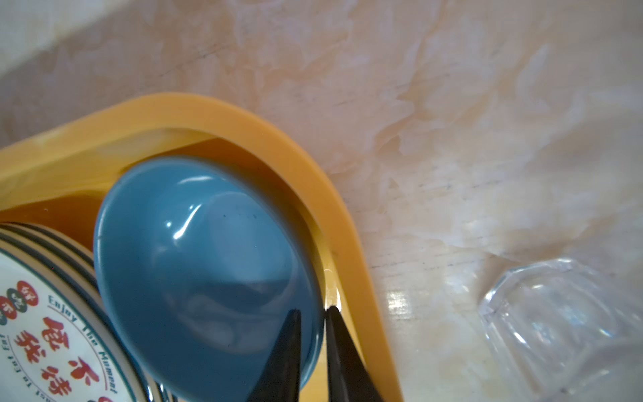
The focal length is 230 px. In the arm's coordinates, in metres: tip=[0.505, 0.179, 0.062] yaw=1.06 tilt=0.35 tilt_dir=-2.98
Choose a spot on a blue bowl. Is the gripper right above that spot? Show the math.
Blue bowl: pixel (194, 260)
Where the gripper would land: (310, 319)
Gap right in the picture ~ -0.080 m
Gap up in the picture ~ 0.001 m
Picture right, in the arm's axes = (cos(yaw), sin(yaw)) = (cos(1.06), sin(1.06)) = (0.489, 0.872)
Picture up, in the arm's axes = (-sin(yaw), cos(yaw)) = (-0.872, 0.489)
Move = gap right * picture right + gap up * picture up = -0.080 * (0.489, 0.872) + 0.001 * (-0.872, 0.489) = (-0.040, -0.069) m
New position = tip + move = (0.505, 0.179) + (-0.040, -0.069) = (0.465, 0.110) m
Length of the move = sqrt((-0.040)**2 + (-0.069)**2) = 0.080 m
Lined up (within 0.02 m)? 0.080 >= 0.02, so no
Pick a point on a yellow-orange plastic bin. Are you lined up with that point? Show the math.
Yellow-orange plastic bin: pixel (243, 115)
Where the gripper would land: (310, 319)
Gap right in the picture ~ -0.009 m
Gap up in the picture ~ 0.074 m
Picture right, in the arm's axes = (cos(yaw), sin(yaw)) = (cos(1.06), sin(1.06)) = (0.489, 0.872)
Picture up, in the arm's axes = (-sin(yaw), cos(yaw)) = (-0.872, 0.489)
Move = gap right * picture right + gap up * picture up = -0.009 * (0.489, 0.872) + 0.074 * (-0.872, 0.489) = (-0.069, 0.028) m
New position = tip + move = (0.505, 0.179) + (-0.069, 0.028) = (0.436, 0.207) m
Length of the move = sqrt((-0.069)**2 + 0.028**2) = 0.074 m
Lined up (within 0.02 m)? 0.074 >= 0.02, so no
